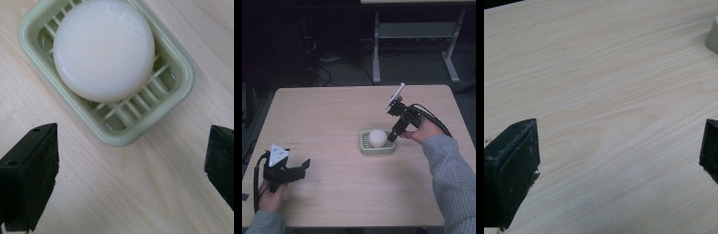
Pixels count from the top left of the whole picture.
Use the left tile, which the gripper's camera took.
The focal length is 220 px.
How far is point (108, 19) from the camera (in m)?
0.129
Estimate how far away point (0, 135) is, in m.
0.195
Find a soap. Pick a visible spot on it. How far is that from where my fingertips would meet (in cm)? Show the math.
Where the fingertips would meet: pixel (127, 137), depth ≈ 11.2 cm
Soap: pixel (104, 47), depth ≈ 13.0 cm
Forward = object depth − fingertip depth = 13.0 − 11.2 = 1.8 cm
Right of the fingertips ≈ -1.2 cm
Down from the fingertips ≈ -5.2 cm
Total distance = √(forward² + right² + down²) = √(1.8² + (-1.2)² + (-5.2)²) = 5.6 cm
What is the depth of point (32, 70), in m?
0.190
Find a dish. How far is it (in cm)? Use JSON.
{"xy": [179, 76], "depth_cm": 15.5}
